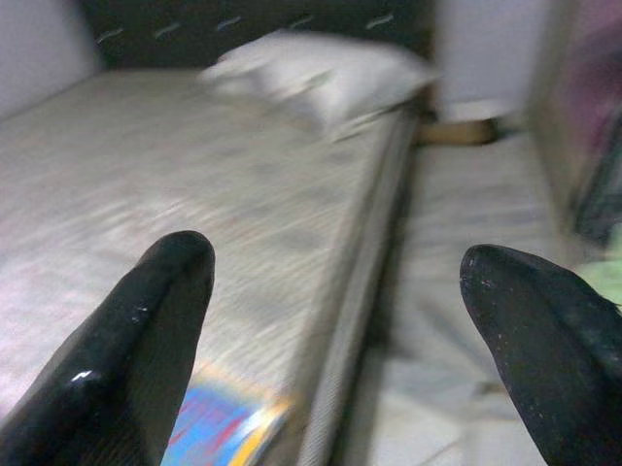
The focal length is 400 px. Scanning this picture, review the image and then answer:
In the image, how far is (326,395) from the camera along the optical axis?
0.530m

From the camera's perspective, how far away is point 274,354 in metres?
0.513

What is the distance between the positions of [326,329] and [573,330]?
1.674 ft

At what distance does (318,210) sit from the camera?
0.752 metres

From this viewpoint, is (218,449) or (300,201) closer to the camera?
(218,449)

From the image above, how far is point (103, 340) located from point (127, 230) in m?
0.782

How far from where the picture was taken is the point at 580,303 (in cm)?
6.7

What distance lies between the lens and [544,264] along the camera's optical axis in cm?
7.9

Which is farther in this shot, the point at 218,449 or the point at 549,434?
the point at 218,449

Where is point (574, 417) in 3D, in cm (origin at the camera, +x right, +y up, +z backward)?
(4.3, -3.0, -6.5)

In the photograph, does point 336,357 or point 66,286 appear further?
point 66,286

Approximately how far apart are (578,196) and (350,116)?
2.085 feet

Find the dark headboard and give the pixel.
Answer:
[242, 25]

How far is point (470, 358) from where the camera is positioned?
926 mm

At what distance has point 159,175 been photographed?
929 millimetres

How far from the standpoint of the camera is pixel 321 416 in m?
0.515

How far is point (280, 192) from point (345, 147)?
8.75 inches

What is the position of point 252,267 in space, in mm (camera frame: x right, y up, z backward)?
(-100, -54, -646)
